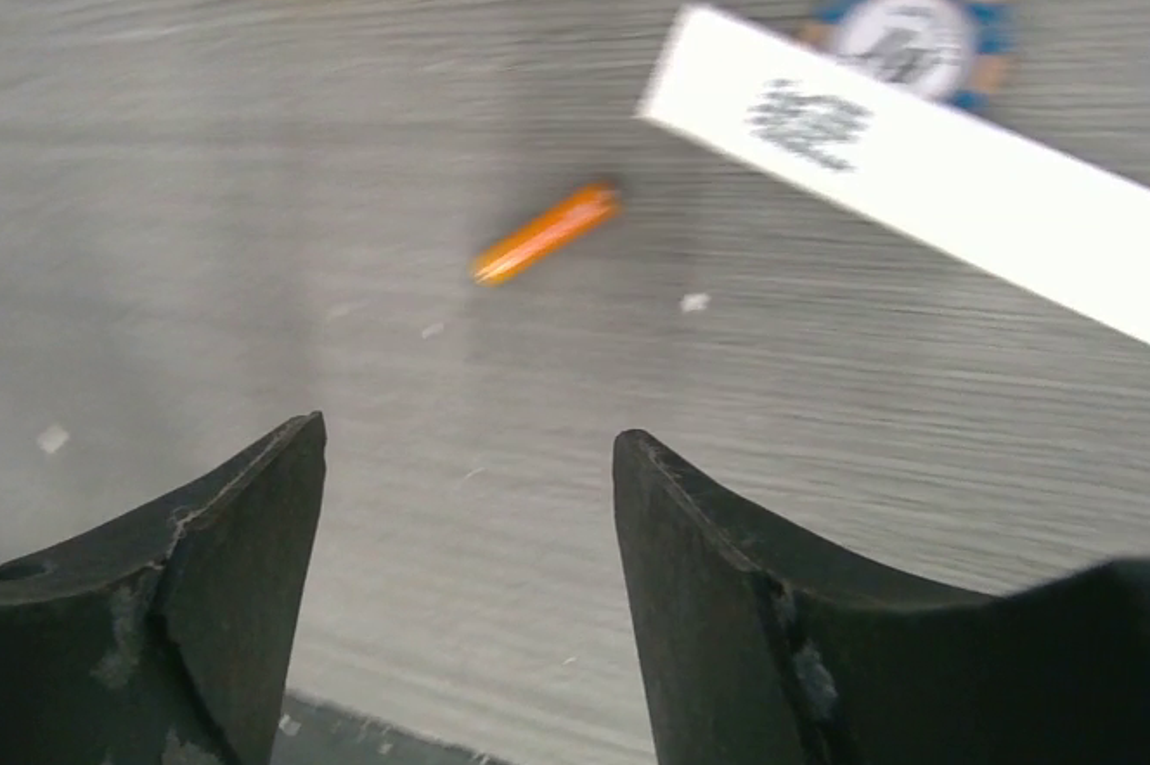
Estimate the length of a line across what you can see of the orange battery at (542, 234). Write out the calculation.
Real size ≈ 4.7 cm
Edges: (473, 277), (616, 189)
Size in the image = √((616 - 473)² + (277 - 189)²) = 168 px
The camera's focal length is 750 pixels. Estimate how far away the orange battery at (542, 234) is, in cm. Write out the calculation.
Depth = focal length × real size / size in the image = 750 × 4.7 / 168 = 21.0 cm
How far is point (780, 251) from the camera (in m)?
0.19
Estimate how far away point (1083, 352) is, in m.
0.17
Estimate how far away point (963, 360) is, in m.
0.18
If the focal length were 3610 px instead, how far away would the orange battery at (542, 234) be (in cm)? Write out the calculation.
Depth = focal length × real size / size in the image = 3610 × 4.7 / 168 = 101.0 cm
